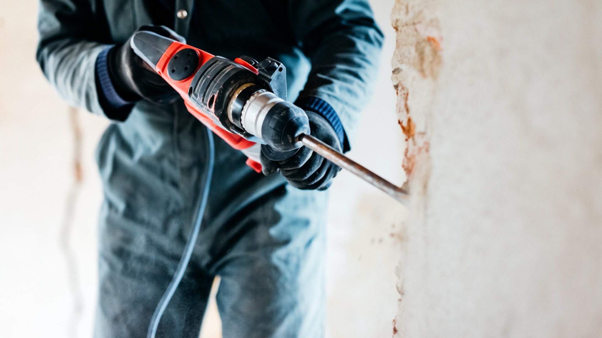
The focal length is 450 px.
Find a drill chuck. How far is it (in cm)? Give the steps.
Location: (268, 118)
Opposite edges: (231, 99), (306, 133)
Size in the image = √((306 − 231)² + (133 − 99)²) = 82 px
Real size ≈ 10.1 cm
Distance = focal length × real size / size in the image = 450 × 10.1 / 82 = 55.4 cm
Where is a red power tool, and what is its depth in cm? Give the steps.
Location: (244, 103)
Opposite edges: (134, 35), (406, 201)
Size in the image = √((406 − 134)² + (201 − 35)²) = 319 px
Real size ≈ 42.9 cm
Distance = focal length × real size / size in the image = 450 × 42.9 / 319 = 60.5 cm
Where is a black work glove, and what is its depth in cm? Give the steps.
Location: (308, 160)
Opposite edges: (288, 181), (334, 130)
Size in the image = √((334 − 288)² + (181 − 130)²) = 69 px
Real size ≈ 10.2 cm
Distance = focal length × real size / size in the image = 450 × 10.2 / 69 = 66.5 cm
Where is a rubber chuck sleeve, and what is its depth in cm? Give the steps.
Location: (285, 126)
Opposite edges: (272, 147), (296, 106)
Size in the image = √((296 − 272)² + (147 − 106)²) = 48 px
Real size ≈ 5.7 cm
Distance = focal length × real size / size in the image = 450 × 5.7 / 48 = 53.4 cm
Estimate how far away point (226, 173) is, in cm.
83.4
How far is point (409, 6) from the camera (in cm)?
57.7
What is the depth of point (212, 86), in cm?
61.1
